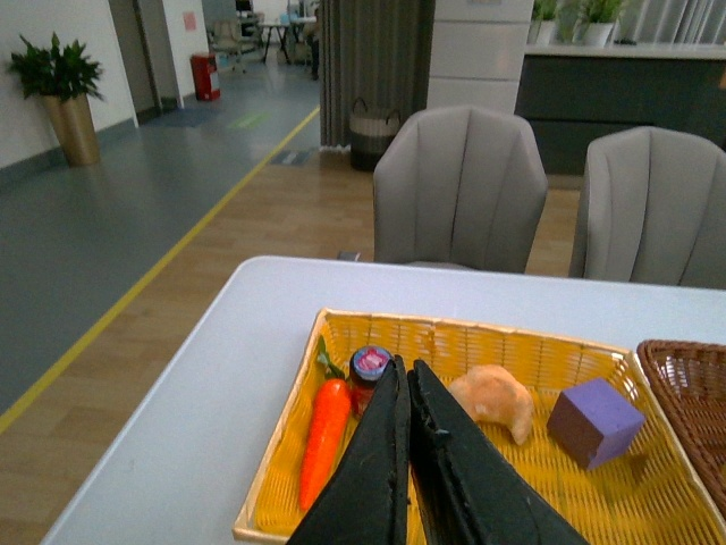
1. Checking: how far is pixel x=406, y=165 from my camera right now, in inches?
40.8 in
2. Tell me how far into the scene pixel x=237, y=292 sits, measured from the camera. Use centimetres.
75.4 cm
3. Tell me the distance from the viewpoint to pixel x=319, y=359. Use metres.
0.510 m
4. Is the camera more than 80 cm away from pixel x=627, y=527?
no
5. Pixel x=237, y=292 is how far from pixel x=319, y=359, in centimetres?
29.9 cm
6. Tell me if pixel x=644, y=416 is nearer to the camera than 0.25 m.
no
